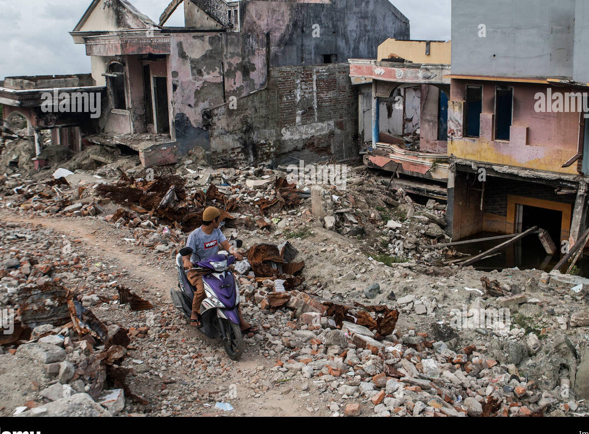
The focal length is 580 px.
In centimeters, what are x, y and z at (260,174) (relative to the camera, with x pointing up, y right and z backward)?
(125, -101, -1738)

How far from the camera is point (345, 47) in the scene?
22767 mm

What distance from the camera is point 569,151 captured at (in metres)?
13.9

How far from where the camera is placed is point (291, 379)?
19.9ft

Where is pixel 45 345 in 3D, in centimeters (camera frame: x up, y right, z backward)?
(-117, -227, -544)

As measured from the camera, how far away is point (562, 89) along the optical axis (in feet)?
44.1

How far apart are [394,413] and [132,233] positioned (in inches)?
282

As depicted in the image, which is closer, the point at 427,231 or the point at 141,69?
the point at 427,231

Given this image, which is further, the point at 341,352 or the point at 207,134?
the point at 207,134

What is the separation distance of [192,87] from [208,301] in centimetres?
1247

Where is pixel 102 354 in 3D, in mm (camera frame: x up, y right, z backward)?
(-1316, -1843, -5706)

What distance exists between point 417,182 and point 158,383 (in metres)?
14.1

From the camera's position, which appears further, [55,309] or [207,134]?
[207,134]

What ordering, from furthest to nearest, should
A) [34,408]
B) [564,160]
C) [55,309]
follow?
1. [564,160]
2. [55,309]
3. [34,408]

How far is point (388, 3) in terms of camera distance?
79.9ft

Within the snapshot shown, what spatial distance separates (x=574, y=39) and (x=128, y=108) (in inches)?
516

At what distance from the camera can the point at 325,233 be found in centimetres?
1254

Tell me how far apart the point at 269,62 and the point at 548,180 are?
33.6ft

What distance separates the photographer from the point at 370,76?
1911 cm

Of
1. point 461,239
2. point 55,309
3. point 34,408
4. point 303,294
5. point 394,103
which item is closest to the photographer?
point 34,408

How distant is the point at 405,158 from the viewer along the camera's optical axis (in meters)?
18.2

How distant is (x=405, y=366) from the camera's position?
256 inches

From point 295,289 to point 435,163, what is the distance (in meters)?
8.90
